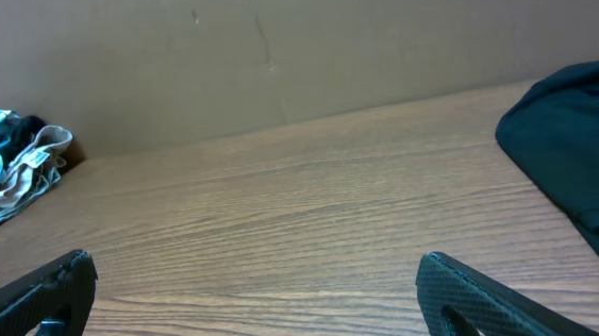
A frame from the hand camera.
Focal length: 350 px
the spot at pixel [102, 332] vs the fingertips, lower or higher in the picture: lower
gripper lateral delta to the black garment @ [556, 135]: right: 33.2 centimeters
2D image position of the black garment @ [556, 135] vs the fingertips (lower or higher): higher
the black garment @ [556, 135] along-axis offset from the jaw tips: 27.8 centimeters
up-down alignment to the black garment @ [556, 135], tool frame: down: 7.8 centimeters
